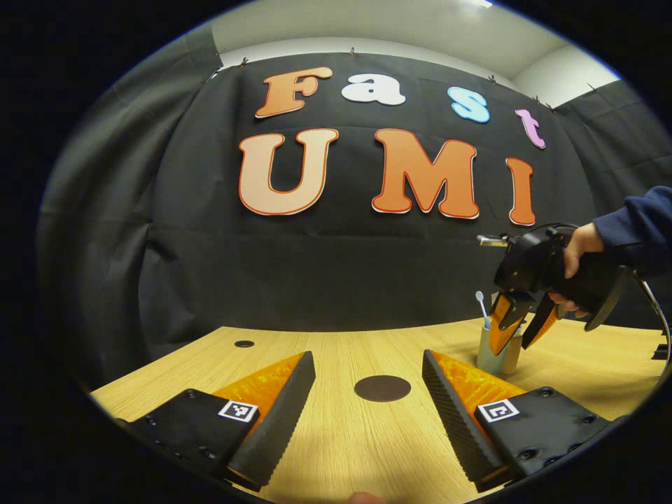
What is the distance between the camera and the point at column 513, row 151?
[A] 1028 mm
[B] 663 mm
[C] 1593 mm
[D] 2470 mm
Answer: [B]
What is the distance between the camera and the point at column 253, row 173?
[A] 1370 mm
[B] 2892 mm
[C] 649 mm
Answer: [C]
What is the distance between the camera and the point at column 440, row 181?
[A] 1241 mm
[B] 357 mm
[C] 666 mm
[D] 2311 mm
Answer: [C]
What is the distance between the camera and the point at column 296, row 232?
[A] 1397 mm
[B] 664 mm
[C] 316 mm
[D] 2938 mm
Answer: [B]
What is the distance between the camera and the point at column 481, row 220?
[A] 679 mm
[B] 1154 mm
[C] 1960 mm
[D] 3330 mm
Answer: [A]
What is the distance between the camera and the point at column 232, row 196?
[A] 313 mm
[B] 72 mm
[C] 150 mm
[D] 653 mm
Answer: [D]
